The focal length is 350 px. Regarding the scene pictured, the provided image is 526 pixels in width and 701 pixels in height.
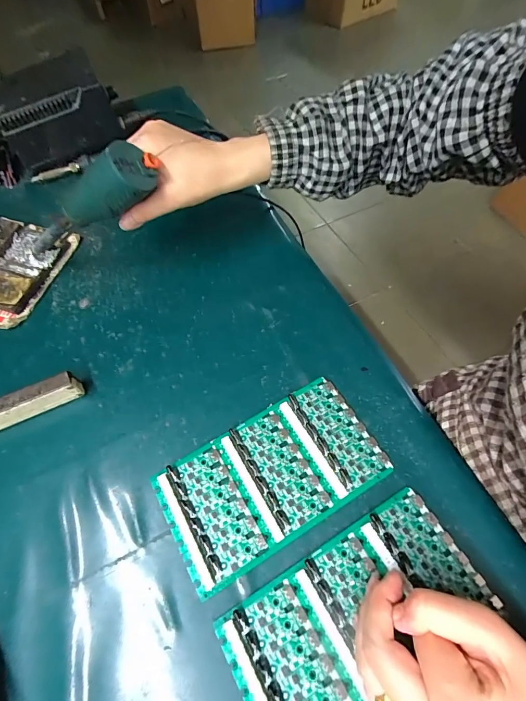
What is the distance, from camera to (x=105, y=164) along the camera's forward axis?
0.284 metres

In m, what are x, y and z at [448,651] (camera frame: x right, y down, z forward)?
(0.103, 0.168, 0.189)

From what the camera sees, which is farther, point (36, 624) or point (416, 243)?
point (416, 243)

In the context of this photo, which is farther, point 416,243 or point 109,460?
point 416,243

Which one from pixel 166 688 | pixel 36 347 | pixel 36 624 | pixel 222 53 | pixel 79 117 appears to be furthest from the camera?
pixel 222 53

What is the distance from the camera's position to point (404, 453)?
12.12 inches

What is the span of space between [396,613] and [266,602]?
95 millimetres

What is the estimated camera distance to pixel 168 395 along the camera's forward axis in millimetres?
344

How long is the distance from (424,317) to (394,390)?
1.018 meters

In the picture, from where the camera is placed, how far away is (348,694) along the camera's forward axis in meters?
0.230

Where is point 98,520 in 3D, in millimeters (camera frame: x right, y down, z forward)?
(-141, 146, 291)

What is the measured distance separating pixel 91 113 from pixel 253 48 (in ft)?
6.813

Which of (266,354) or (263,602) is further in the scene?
(266,354)

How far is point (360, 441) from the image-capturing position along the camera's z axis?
313 millimetres

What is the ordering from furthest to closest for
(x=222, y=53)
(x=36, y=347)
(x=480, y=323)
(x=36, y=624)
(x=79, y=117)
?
(x=222, y=53) → (x=480, y=323) → (x=79, y=117) → (x=36, y=347) → (x=36, y=624)

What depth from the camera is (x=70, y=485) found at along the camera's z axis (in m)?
0.304

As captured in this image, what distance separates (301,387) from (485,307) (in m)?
1.287

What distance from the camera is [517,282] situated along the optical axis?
132.7 centimetres

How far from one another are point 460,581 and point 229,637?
0.177 metres

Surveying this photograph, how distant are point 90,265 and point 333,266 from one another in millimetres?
1018

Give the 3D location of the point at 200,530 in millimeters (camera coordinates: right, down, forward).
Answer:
(-51, 148, 278)

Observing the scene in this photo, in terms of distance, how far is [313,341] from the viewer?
14.49 inches

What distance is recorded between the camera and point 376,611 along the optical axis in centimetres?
21.4
